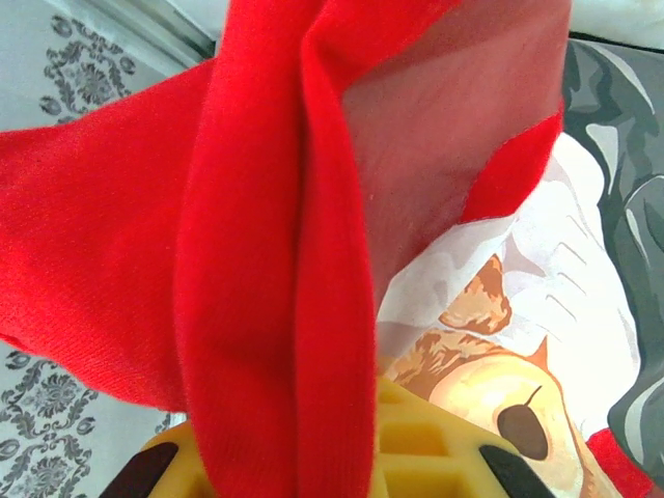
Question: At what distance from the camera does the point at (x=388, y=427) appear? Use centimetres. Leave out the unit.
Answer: 7.1

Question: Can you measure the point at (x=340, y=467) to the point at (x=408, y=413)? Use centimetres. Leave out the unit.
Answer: 2.4

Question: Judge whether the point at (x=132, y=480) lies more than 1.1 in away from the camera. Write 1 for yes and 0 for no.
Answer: 1

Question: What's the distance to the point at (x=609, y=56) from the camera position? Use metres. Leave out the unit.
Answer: 0.204

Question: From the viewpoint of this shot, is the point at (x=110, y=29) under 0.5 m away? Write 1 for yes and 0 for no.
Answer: 1

